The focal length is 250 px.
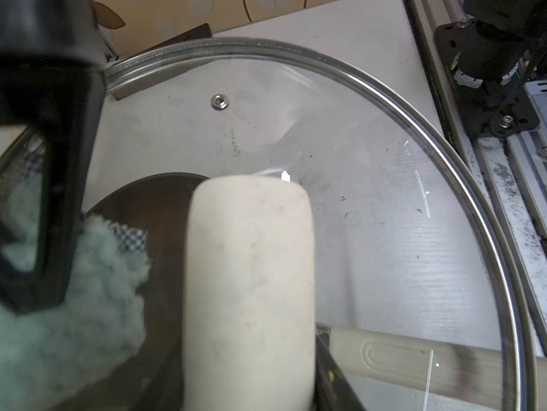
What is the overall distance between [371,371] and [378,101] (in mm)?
175

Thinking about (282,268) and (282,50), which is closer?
(282,268)

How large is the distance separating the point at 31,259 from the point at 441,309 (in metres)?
0.341

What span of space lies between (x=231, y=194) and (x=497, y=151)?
39.5cm

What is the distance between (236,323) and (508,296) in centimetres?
14.7

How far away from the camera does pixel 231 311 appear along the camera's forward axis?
69 millimetres

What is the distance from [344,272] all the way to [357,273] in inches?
0.58

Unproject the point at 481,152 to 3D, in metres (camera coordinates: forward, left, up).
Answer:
(0.341, -0.259, 0.063)

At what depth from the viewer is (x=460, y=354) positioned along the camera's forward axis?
0.171 metres

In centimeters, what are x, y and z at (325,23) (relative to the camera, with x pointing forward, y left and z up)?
(49.2, -9.8, 33.0)

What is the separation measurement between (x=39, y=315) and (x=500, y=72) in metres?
0.482

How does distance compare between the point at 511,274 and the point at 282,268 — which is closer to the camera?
the point at 282,268

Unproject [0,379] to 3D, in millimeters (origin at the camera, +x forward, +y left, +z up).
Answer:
(73, 91, -54)

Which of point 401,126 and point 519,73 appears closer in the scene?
point 401,126

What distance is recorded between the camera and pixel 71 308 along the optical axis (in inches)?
3.21

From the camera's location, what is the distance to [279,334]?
2.78 inches

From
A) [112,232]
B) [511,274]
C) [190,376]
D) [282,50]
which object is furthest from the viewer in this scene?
[282,50]

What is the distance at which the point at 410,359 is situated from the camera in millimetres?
179

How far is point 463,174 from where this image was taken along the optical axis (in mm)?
150

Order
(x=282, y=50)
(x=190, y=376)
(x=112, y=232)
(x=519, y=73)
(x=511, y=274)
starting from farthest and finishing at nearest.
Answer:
(x=519, y=73), (x=282, y=50), (x=511, y=274), (x=112, y=232), (x=190, y=376)

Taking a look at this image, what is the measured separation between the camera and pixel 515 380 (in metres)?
0.129

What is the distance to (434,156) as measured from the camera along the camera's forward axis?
156 millimetres

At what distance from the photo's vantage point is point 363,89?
6.48 inches
